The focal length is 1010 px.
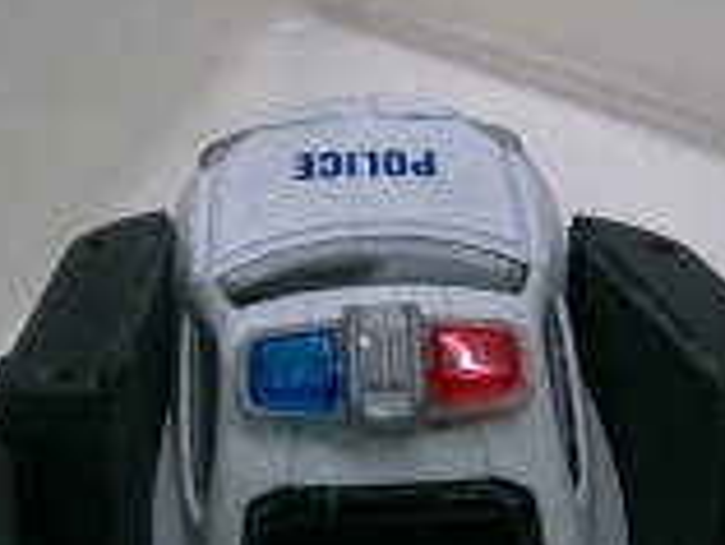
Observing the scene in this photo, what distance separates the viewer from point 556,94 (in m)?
0.262

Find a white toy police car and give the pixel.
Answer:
(371, 427)

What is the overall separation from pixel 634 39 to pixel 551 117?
1.08 inches

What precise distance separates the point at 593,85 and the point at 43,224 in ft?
0.464

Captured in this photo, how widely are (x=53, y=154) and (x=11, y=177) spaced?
0.013 meters

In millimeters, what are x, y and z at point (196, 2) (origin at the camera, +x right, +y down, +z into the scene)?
(-43, -69, 252)

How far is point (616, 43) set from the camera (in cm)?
25.0

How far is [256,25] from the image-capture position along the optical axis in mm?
276

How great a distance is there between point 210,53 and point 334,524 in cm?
20.5

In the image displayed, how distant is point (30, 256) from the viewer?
0.767ft

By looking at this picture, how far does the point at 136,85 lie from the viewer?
0.245 metres

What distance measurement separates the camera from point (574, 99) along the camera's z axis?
0.260 meters

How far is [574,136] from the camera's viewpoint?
255 millimetres

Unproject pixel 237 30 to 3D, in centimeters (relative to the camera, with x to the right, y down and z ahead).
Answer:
(-3.4, -6.6, 27.1)

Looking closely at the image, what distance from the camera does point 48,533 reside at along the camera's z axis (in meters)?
0.075
